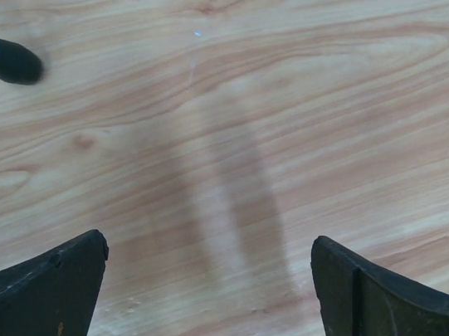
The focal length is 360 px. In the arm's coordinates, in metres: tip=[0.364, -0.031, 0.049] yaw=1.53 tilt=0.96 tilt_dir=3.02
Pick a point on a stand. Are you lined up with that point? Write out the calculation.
Stand: pixel (10, 59)
Where the gripper would land if lowered straight down: (202, 236)
Error right in the picture ≈ -0.086 m
Error up in the picture ≈ 0.080 m
Picture right, in the arm's axes = (cos(yaw), sin(yaw)) = (cos(1.53), sin(1.53)) = (0.041, 0.999)
Picture up, in the arm's axes = (-sin(yaw), cos(yaw)) = (-0.999, 0.041)
Move = error right · picture right + error up · picture up = -0.086 · (0.041, 0.999) + 0.080 · (-0.999, 0.041) = (-0.083, -0.083) m
Goal = tip + move = (0.364, -0.031) + (-0.083, -0.083) = (0.281, -0.114) m
Distance to move = √((-0.083)² + (-0.083)²) = 0.117 m
Lined up (within 0.02 m)? 0.117 ≥ 0.02, so no
